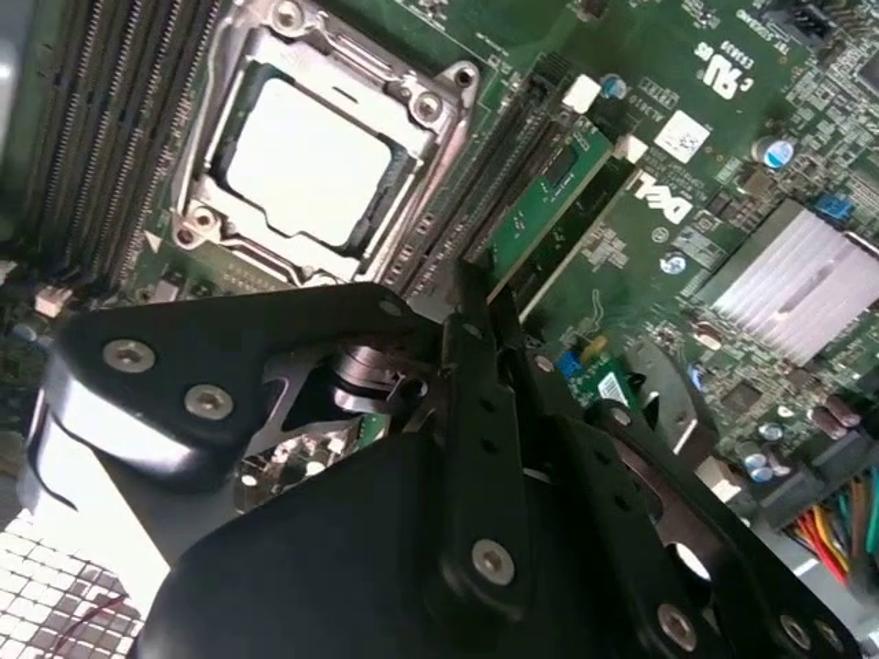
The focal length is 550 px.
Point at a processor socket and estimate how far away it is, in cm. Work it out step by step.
Location: (322, 144)
Opposite edges: (278, 276), (358, 34)
Apparent span = √((358 − 278)² + (276 − 34)²) = 255 px
Actual span ≈ 8.3 cm
Distance from the camera = focal length × actual span ÷ apparent span = 550 × 8.3 ÷ 255 = 17.9 cm
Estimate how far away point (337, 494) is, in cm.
7.4
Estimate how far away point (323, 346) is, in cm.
10.0
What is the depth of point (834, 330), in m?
0.182
